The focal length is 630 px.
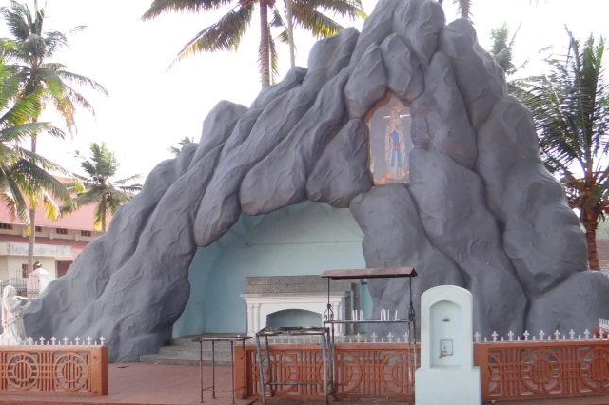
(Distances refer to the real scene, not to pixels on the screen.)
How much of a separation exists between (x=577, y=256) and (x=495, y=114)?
321cm

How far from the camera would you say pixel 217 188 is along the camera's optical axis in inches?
534

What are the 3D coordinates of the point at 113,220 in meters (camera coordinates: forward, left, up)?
(14.65, 4.44, -0.41)

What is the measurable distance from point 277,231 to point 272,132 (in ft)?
10.3

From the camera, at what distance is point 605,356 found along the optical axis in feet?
28.1

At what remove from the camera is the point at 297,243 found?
15.8 m

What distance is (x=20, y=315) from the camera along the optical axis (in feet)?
36.1

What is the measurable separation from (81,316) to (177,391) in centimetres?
502

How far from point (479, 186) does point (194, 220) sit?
19.6 ft

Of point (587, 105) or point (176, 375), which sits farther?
point (587, 105)

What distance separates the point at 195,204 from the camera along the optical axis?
1386cm

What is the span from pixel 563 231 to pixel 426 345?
17.6 ft

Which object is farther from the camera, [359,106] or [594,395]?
[359,106]

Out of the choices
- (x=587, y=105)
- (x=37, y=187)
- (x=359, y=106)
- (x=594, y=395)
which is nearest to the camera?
(x=594, y=395)

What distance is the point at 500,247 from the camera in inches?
480

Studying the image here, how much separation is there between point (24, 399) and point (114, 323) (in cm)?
419

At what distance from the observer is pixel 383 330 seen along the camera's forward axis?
11.9m

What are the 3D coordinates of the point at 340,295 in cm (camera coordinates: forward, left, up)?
(1320, -74, -194)

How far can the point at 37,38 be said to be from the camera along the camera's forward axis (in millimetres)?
25498

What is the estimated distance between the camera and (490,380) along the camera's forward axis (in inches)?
326

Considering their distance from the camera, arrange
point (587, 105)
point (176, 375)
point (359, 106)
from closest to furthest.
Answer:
point (176, 375) → point (359, 106) → point (587, 105)

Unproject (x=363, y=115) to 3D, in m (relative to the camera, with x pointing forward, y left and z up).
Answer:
(13.50, -1.26, 1.85)

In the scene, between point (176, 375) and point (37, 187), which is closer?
point (176, 375)
